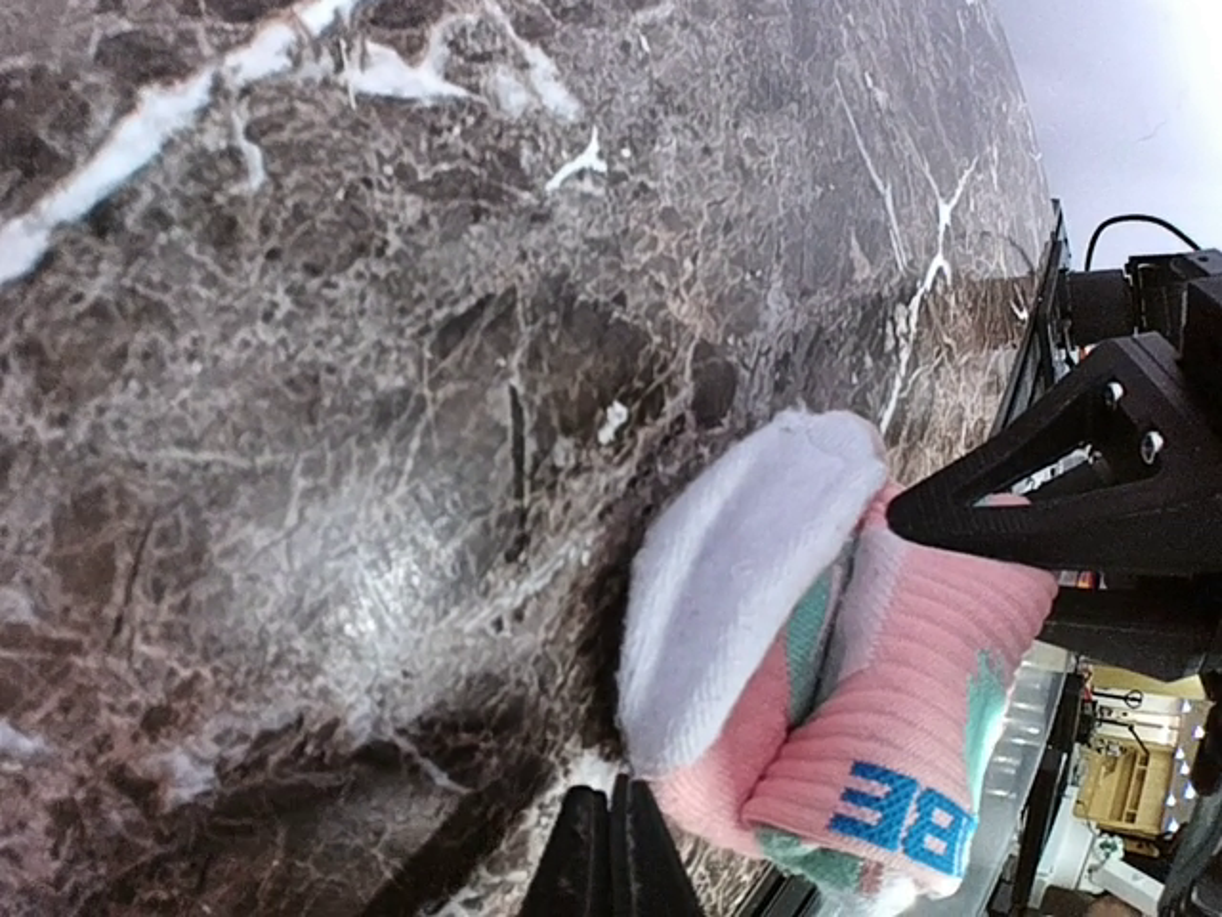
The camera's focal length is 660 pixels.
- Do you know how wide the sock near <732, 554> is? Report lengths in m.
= 0.03
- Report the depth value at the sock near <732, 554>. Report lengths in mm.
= 109
